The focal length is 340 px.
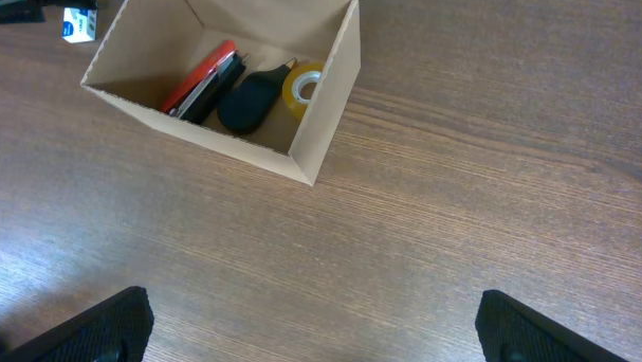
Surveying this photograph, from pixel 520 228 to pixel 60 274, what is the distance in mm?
454

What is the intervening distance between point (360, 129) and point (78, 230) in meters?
0.32

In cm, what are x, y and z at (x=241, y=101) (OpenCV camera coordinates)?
(-8.1, -8.1, 34.8)

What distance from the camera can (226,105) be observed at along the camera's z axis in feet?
1.15

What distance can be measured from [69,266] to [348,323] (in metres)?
0.29

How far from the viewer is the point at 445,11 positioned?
0.36 metres

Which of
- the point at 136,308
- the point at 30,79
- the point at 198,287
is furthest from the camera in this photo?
the point at 30,79

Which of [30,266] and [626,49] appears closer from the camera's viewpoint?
[626,49]

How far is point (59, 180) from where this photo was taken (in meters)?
0.37

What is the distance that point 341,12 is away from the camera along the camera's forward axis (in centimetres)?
27.5

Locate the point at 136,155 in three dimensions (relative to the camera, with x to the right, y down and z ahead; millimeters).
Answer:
(-200, -28, 368)

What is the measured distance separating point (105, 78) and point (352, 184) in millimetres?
237

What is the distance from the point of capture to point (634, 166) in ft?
0.99

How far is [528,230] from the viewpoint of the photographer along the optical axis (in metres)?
0.30

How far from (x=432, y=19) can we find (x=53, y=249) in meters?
0.47

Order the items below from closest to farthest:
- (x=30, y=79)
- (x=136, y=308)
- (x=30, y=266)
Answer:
(x=136, y=308) → (x=30, y=266) → (x=30, y=79)

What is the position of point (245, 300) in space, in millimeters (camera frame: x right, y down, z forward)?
(-71, 112, 321)

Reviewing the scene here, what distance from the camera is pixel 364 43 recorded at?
14.16 inches

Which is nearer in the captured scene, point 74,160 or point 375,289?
point 375,289

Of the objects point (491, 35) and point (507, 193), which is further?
point (491, 35)

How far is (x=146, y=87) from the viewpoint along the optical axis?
0.34 metres

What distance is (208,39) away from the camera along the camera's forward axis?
38.6 cm

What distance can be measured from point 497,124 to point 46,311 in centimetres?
48.7
